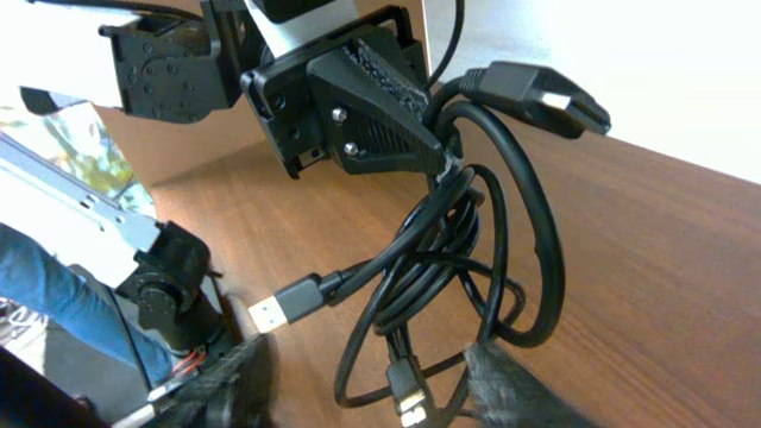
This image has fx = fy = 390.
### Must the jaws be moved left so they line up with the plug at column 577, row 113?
No.

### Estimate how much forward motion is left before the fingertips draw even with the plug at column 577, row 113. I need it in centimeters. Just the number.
5.6

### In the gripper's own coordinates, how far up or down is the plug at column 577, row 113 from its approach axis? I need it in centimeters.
up 4.9

